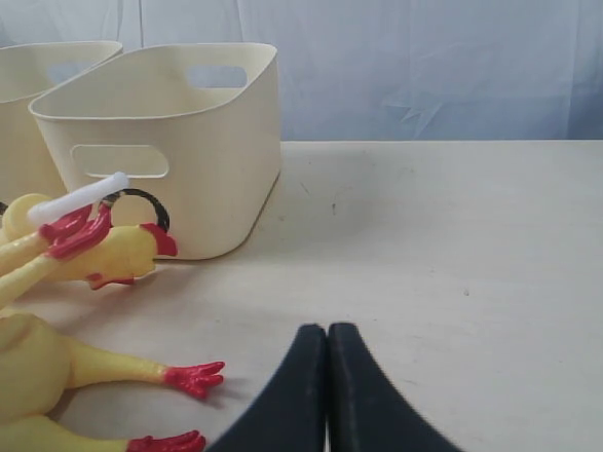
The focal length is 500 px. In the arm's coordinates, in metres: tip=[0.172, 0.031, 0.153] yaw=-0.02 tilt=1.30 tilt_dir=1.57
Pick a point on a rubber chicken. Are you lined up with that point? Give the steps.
Rubber chicken: pixel (44, 362)
Where the gripper would land, going straight down: below the picture
Error right in the picture ≈ -0.175 m
Error up in the picture ≈ 0.124 m
Picture right, in the arm's axes = (cos(yaw), sin(yaw)) = (cos(-0.02), sin(-0.02)) = (1.000, -0.020)
Picture up, in the arm's axes = (-sin(yaw), cos(yaw)) = (0.020, 1.000)
Move = error right × picture right + error up × picture up = -0.175 × (1.000, -0.020) + 0.124 × (0.020, 1.000) = (-0.173, 0.128) m
Target = tip + move = (0.172, 0.031) + (-0.173, 0.128) = (-0.001, 0.159) m
Length of the move = √((-0.173)² + 0.128²) = 0.215 m
Lined up (within 0.02 m)? 0.215 ≥ 0.02, so no
